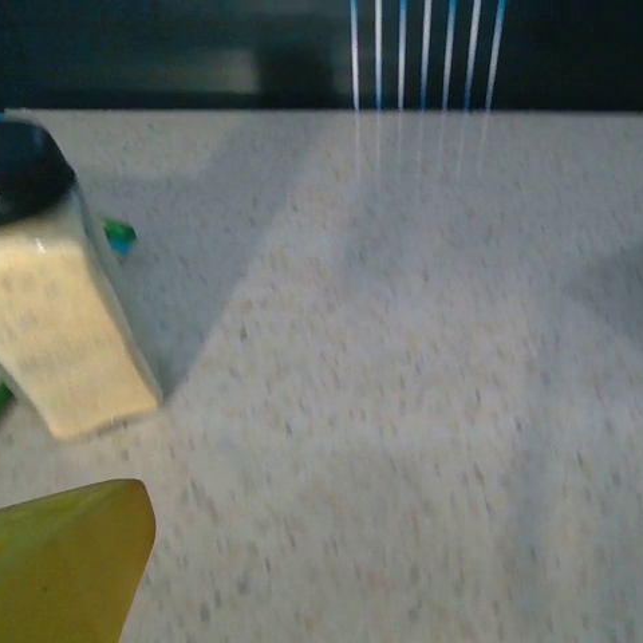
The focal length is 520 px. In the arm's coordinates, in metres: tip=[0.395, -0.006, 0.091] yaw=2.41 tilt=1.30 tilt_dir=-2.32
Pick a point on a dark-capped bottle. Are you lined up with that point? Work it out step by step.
Dark-capped bottle: at (52, 315)
Where the gripper would land if lowered straight down: below the image
Error right in the image ≈ -0.108 m
Error up in the image ≈ 0.071 m
Image right, in the arm's axes = (cos(yaw), sin(yaw)) = (cos(2.41), sin(2.41)) = (-0.744, 0.668)
Image up, in the arm's axes = (-sin(yaw), cos(yaw)) = (-0.668, -0.744)
Move = error right × image right + error up × image up = -0.108 × (-0.744, 0.668) + 0.071 × (-0.668, -0.744) = (0.033, -0.125) m
Goal = tip + move = (0.395, -0.006) + (0.033, -0.125) = (0.428, -0.131) m
Length of the move = √(0.033² + (-0.125)²) = 0.129 m
Lined up (within 0.02 m)? 0.129 ≥ 0.02, so no
